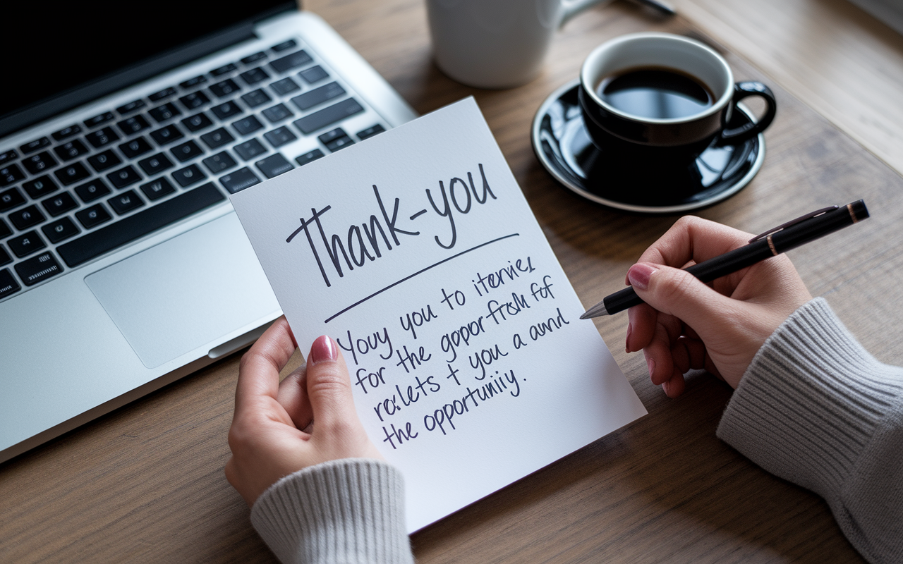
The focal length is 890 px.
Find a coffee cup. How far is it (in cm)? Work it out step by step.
Pixel: (663, 99)
Edge pixels: (580, 89), (774, 110)
Span in pixels = √((774 − 580)² + (110 − 89)²) = 195 px
Real span ≈ 11.0 cm
Depth = focal length × real span ÷ span in pixels = 890 × 11.0 ÷ 195 = 50.2 cm
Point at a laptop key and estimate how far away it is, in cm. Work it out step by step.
Pixel: (138, 225)
Edge pixels: (62, 257), (221, 192)
Span in pixels = √((221 − 62)² + (257 − 192)²) = 172 px
Real span ≈ 9.2 cm
Depth = focal length × real span ÷ span in pixels = 890 × 9.2 ÷ 172 = 47.6 cm
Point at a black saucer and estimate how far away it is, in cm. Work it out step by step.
Pixel: (635, 177)
Edge pixels: (532, 144), (746, 184)
Span in pixels = √((746 − 532)² + (184 − 144)²) = 218 px
Real span ≈ 12.4 cm
Depth = focal length × real span ÷ span in pixels = 890 × 12.4 ÷ 218 = 50.6 cm
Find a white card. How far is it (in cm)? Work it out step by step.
Pixel: (437, 308)
Edge pixels: (332, 156), (549, 463)
Span in pixels = √((549 − 332)² + (463 − 156)²) = 376 px
Real span ≈ 17.4 cm
Depth = focal length × real span ÷ span in pixels = 890 × 17.4 ÷ 376 = 41.2 cm
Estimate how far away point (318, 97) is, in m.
0.534
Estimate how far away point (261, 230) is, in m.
0.400
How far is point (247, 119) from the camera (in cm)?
52.6
